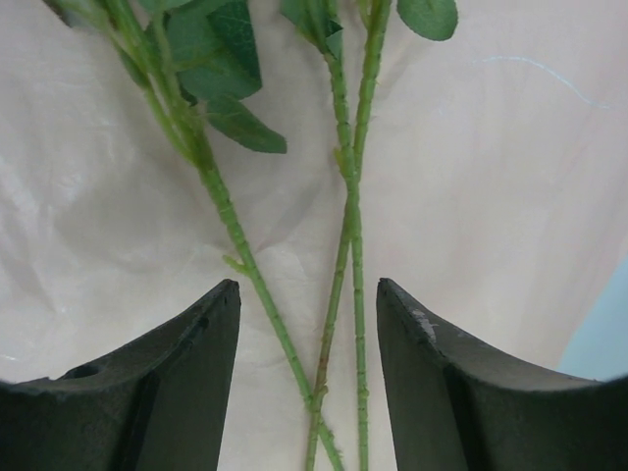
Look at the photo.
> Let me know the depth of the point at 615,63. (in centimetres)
About 26.0 cm
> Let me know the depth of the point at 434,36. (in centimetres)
About 15.1 cm
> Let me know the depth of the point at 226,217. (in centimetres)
About 16.6 cm
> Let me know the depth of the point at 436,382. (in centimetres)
About 7.7 cm
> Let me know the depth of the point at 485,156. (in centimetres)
About 23.1 cm
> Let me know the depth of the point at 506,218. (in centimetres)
About 25.2 cm
